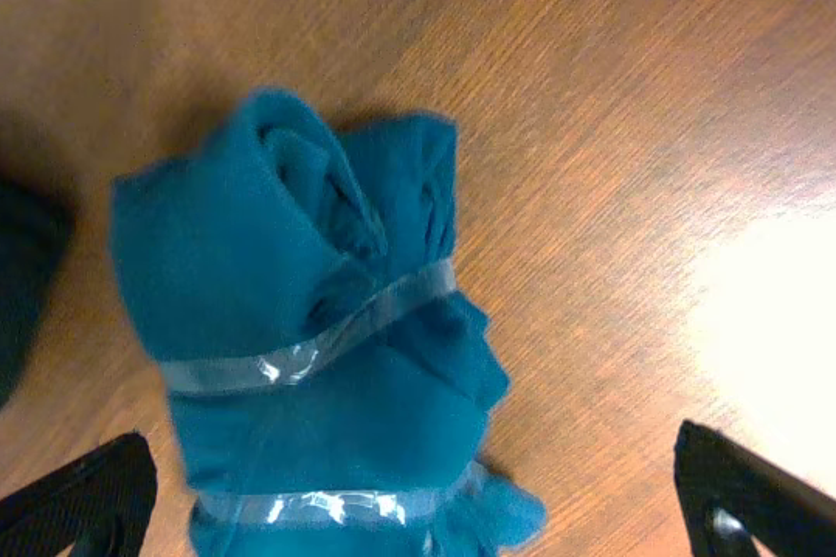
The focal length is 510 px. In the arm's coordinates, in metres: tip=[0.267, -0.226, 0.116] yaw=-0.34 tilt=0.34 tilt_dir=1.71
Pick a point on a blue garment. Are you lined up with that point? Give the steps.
Blue garment: at (267, 228)
Spot straight below the gripper: (436, 335)
Offset right in the picture ≈ -0.057 m
Offset up in the picture ≈ 0.040 m
Picture right, in the arm's axes = (cos(yaw), sin(yaw)) = (cos(-0.34), sin(-0.34)) = (0.943, -0.333)
Picture up, in the arm's axes = (-sin(yaw), cos(yaw)) = (0.333, 0.943)
Move = offset right · picture right + offset up · picture up = -0.057 · (0.943, -0.333) + 0.040 · (0.333, 0.943) = (-0.040, 0.057) m
Target = tip + move = (0.267, -0.226) + (-0.040, 0.057) = (0.227, -0.169) m
Length of the move = √((-0.040)² + 0.057²) = 0.070 m
Lined up (within 0.02 m)? 0.070 ≥ 0.02, so no
